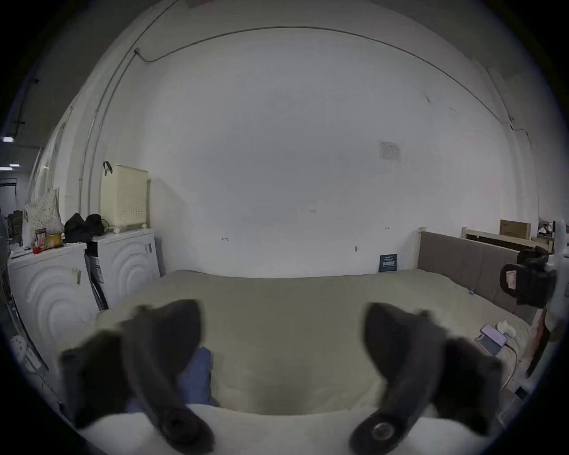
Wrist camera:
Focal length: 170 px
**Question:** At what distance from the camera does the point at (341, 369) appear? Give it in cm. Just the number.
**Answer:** 35.8

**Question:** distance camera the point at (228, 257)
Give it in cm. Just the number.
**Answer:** 119.0

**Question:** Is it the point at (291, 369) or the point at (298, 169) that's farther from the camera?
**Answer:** point at (298, 169)

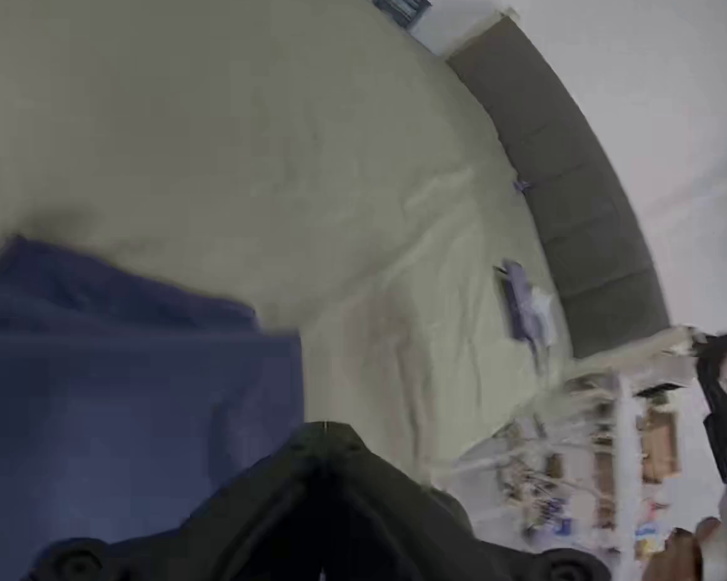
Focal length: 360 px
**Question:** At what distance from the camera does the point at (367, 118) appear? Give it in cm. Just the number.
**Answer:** 43.4

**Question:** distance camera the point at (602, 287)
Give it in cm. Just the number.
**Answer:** 77.9

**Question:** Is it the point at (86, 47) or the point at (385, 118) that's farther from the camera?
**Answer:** point at (385, 118)

